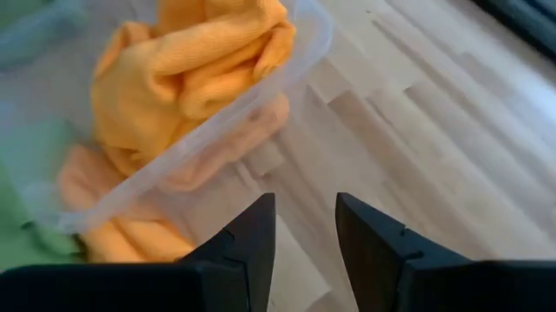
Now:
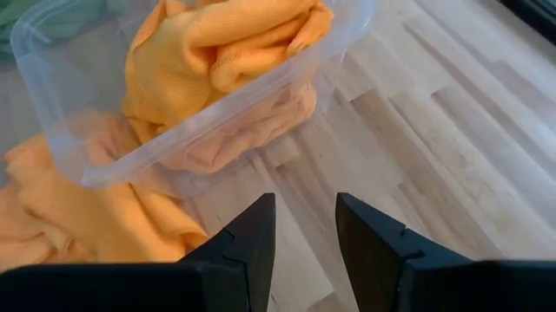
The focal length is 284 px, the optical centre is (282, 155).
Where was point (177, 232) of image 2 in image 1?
[166, 259]
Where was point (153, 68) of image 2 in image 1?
[119, 100]
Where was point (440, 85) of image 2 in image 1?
[412, 80]
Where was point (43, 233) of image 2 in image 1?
hidden
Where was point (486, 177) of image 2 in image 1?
[461, 167]
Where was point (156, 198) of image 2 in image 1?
[141, 227]
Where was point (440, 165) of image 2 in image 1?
[417, 160]
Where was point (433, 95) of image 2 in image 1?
[405, 91]
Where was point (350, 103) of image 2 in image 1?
[327, 105]
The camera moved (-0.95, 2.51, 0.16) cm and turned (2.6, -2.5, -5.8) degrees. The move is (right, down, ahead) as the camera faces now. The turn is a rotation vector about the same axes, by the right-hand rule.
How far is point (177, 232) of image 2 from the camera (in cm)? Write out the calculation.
Same point in image 1: (166, 259)
Lens distortion: small
Without the rotation = (166, 259) rotated by (-2.6, 2.5, 5.8) degrees = (168, 260)
Disparity in y = 260 - 232 = 28 px
Pixels from centre = 260 - 155 = 105 px
Depth = (focal length * move down - pixels from centre * move ahead) / disparity = (284 * 2.51 - 105 * 0.16) / 28 = (712.84 - 16.8) / 28 = 696.04 / 28 = 24.9 cm
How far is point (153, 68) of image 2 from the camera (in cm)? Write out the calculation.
Same point in image 1: (119, 100)
Lens distortion: small
Without the rotation = (119, 100) rotated by (-2.6, 2.5, 5.8) degrees = (142, 99)
Disparity in y = 99 - 68 = 31 px
Pixels from centre = 99 - 155 = -56 px
Depth = (focal length * move down - pixels from centre * move ahead) / disparity = (284 * 2.51 - (-56) * 0.16) / 31 = (712.84 - (-8.96)) / 31 = 721.8 / 31 = 23.3 cm
